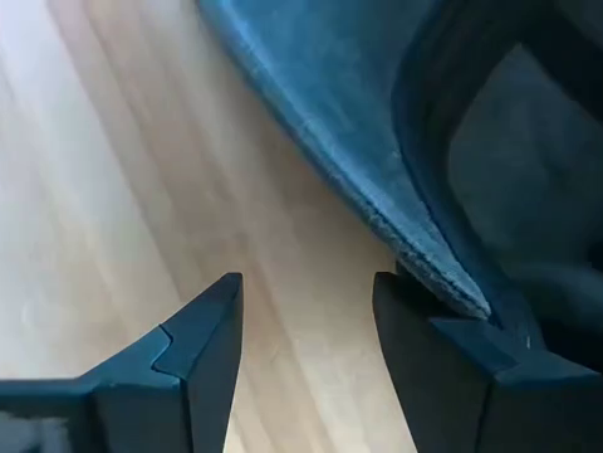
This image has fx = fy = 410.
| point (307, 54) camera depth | 11.1 cm. |
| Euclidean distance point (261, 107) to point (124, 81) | 3.9 cm. |
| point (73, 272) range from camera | 11.3 cm. |
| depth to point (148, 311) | 11.6 cm. |
